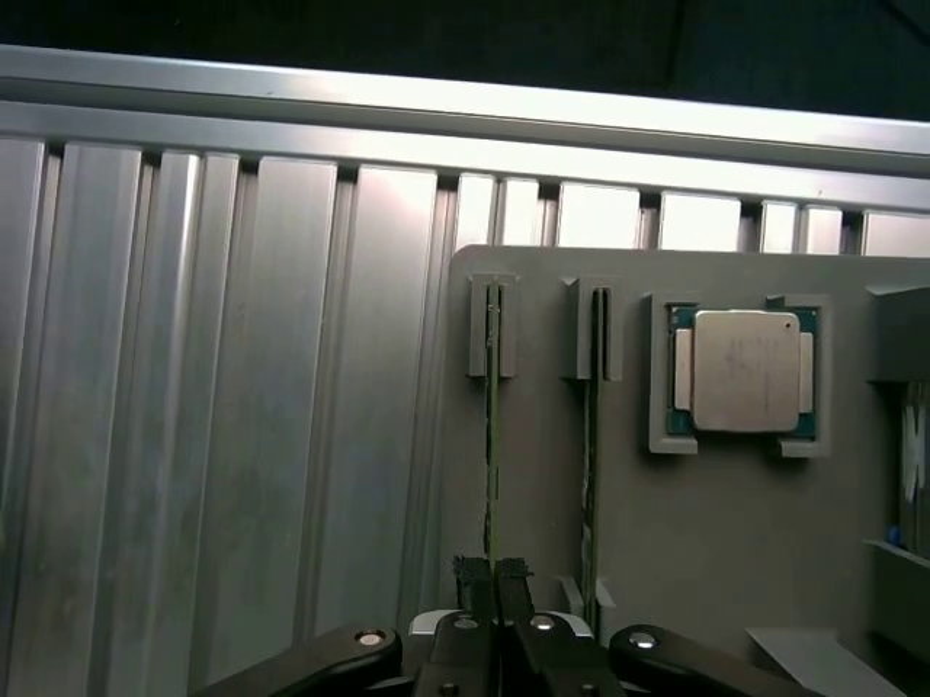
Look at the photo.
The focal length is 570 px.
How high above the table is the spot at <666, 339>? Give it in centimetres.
1.9 centimeters
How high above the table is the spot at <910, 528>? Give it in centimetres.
1.9 centimeters
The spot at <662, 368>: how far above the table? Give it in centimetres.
1.9 centimeters
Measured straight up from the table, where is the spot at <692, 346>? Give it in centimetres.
2.1 centimeters
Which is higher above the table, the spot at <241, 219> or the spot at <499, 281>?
The spot at <499, 281>
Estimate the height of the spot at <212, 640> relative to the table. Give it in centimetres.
0.0 centimeters
